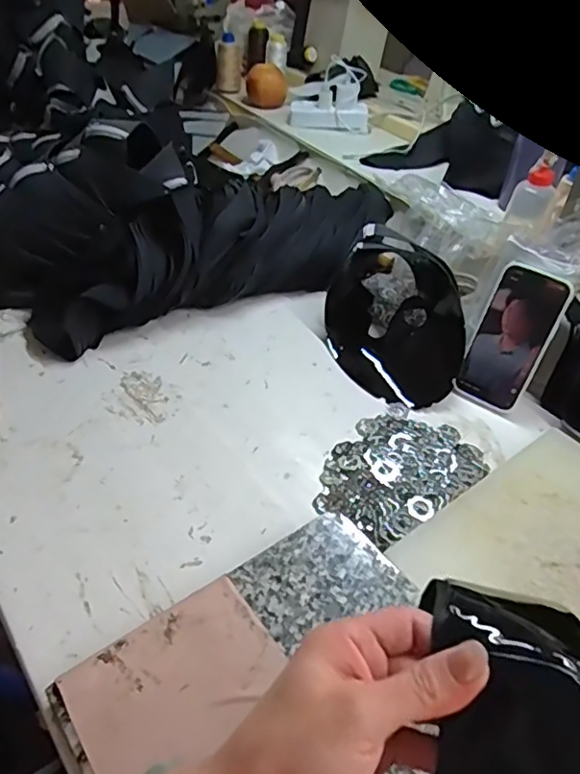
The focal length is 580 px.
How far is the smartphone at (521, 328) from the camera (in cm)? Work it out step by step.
Edges: (544, 272), (478, 403)
Actual span across the view: about 17.1 cm
Apparent span = sqrt((544 - 478)^2 + (403 - 272)^2) = 147 px
Depth = focal length * actual span / apparent span = 580 * 17.1 / 147 = 67.5 cm
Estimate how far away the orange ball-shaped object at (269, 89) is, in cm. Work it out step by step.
Edges: (266, 62), (266, 109)
Actual span across the view: about 10.0 cm
Apparent span = 109 - 62 = 47 px
Depth = focal length * actual span / apparent span = 580 * 10.0 / 47 = 123.4 cm
